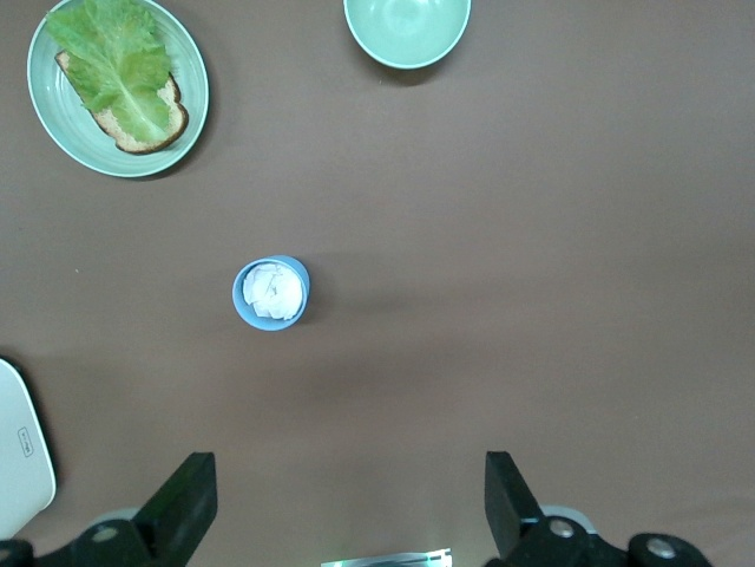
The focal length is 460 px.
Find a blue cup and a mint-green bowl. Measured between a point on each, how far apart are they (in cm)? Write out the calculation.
Blue cup: pixel (266, 324), depth ≈ 50.2 cm
Mint-green bowl: pixel (405, 34), depth ≈ 52.0 cm
Difference in the image plane ≈ 36.3 cm
Depth difference = 52.0 − 50.2 = 1.8 cm
Distance = √(difference in the image plane² + depth difference²) = √(36.3² + 1.8²) = 36.3 cm
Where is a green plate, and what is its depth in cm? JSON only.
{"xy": [69, 124], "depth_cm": 53.0}
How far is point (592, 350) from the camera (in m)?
0.621
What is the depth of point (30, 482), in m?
0.577
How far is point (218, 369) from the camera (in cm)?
61.0
